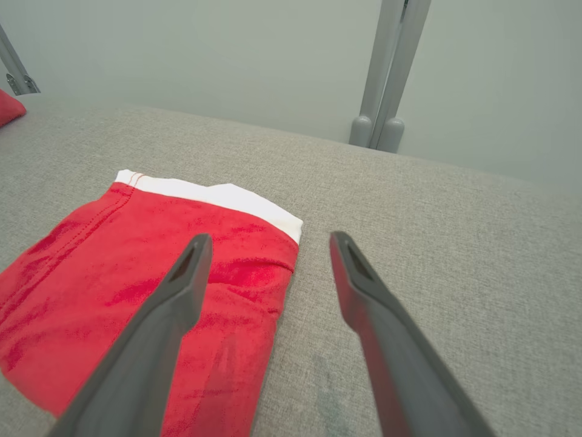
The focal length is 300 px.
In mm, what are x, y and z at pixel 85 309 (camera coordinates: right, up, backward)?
(-103, -46, -138)

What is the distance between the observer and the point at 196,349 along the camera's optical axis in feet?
0.454

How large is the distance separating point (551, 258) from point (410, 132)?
0.374 metres

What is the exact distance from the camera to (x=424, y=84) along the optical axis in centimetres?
50.3

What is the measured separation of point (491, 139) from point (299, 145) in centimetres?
39.2

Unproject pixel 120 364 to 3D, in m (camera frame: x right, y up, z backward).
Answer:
(-0.035, -0.031, -0.058)

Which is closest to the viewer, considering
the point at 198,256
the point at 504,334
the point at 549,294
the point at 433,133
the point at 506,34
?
the point at 198,256

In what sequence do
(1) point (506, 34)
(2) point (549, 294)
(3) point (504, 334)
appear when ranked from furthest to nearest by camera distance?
(1) point (506, 34) → (2) point (549, 294) → (3) point (504, 334)

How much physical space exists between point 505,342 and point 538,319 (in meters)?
0.032

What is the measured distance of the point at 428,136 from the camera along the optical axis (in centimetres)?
55.8

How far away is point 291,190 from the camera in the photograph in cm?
26.8

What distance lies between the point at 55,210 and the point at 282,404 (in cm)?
23.7

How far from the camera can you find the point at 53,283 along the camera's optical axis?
5.62 inches

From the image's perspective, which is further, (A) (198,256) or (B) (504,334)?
(B) (504,334)

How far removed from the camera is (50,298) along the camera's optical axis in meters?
0.137

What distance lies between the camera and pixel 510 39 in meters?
0.436

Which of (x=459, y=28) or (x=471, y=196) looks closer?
(x=471, y=196)

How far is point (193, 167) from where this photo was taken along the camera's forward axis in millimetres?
284

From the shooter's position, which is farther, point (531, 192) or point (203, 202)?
point (531, 192)

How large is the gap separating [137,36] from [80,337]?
0.648 metres

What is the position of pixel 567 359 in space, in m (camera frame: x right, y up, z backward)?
(0.160, -0.082, -0.183)

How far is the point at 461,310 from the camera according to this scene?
0.650ft

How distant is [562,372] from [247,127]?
33.0cm
